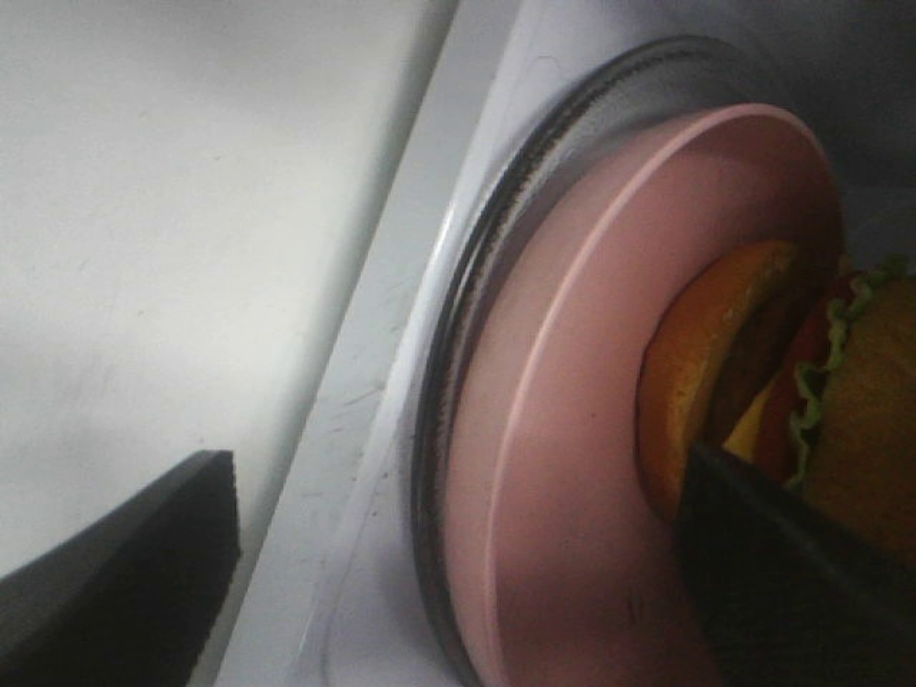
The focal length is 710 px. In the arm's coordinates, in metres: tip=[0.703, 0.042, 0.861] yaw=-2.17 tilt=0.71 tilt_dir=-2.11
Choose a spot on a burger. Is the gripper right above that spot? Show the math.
Burger: pixel (780, 361)
Going straight down, the gripper lands at: (199, 333)
Error right in the picture ≈ 0.142 m
Error up in the picture ≈ -0.015 m
Picture right, in the arm's axes = (cos(yaw), sin(yaw)) = (cos(-2.17), sin(-2.17)) = (-0.564, -0.826)
Picture up, in the arm's axes = (-sin(yaw), cos(yaw)) = (0.826, -0.564)
Move = error right × picture right + error up × picture up = 0.142 × (-0.564, -0.826) + (-0.015) × (0.826, -0.564) = (-0.092, -0.109) m
New position = tip + move = (0.703, 0.042) + (-0.092, -0.109) = (0.611, -0.067) m
Length of the move = √((-0.092)² + (-0.109)²) = 0.143 m
Lined up (within 0.02 m)? 0.143 ≥ 0.02, so no
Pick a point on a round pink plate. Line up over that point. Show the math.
Round pink plate: pixel (567, 594)
Going straight down, the gripper lands at: (199, 333)
Error right in the picture ≈ 0.087 m
Error up in the picture ≈ -0.094 m
Picture right, in the arm's axes = (cos(yaw), sin(yaw)) = (cos(-2.17), sin(-2.17)) = (-0.564, -0.826)
Picture up, in the arm's axes = (-sin(yaw), cos(yaw)) = (0.826, -0.564)
Move = error right × picture right + error up × picture up = 0.087 × (-0.564, -0.826) + (-0.094) × (0.826, -0.564) = (-0.127, -0.019) m
New position = tip + move = (0.703, 0.042) + (-0.127, -0.019) = (0.576, 0.023) m
Length of the move = √((-0.127)² + (-0.019)²) = 0.128 m
Lined up before the move (within 0.02 m)? 0.128 ≥ 0.02, so no
